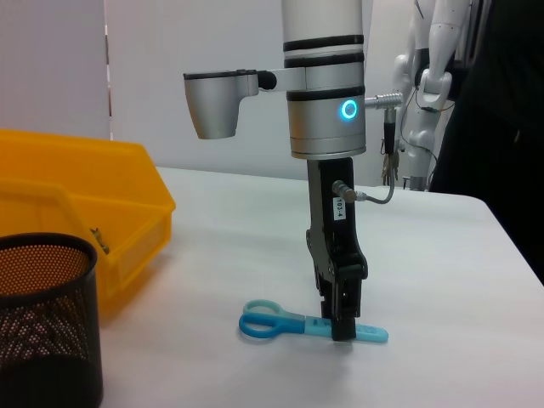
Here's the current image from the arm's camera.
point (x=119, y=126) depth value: 86.3 cm
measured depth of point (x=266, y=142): 84.7 cm
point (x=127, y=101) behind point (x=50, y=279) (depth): 49.3 cm
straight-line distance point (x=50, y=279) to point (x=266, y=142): 53.8 cm
